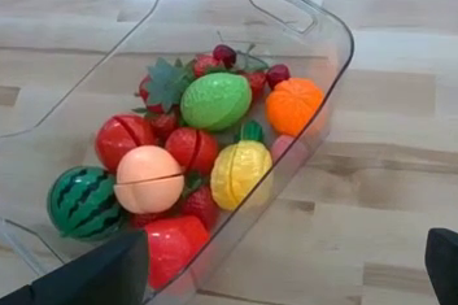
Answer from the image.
Query: In image pixel coordinates, with x growing rightward, does the produce have a smaller x value than the striped dark green watermelon? Format: JSON
Result: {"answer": "no"}
Query: To shift a zoomed-in viewing window from the produce over to the striped dark green watermelon, would the window move left or right? Format: JSON
Result: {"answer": "left"}
Query: Suppose a camera move to centre the peach-coloured fruit at (149,179) is too small. Which side of centre will the peach-coloured fruit at (149,179) still be on, left or right? Format: JSON
Result: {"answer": "left"}
